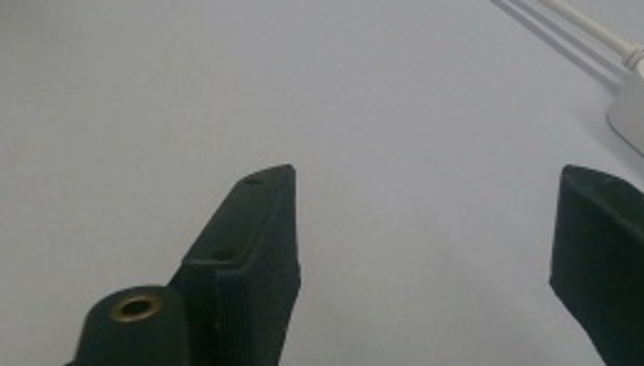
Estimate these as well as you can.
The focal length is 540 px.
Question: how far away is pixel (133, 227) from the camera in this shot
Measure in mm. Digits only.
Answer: 195

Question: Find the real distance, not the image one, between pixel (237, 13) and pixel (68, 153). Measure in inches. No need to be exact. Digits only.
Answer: 5

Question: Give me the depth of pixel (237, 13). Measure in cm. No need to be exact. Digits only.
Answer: 29

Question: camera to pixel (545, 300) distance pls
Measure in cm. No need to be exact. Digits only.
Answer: 18

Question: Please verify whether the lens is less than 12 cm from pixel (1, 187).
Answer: Nope

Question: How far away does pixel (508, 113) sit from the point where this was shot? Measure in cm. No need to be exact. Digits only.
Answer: 25

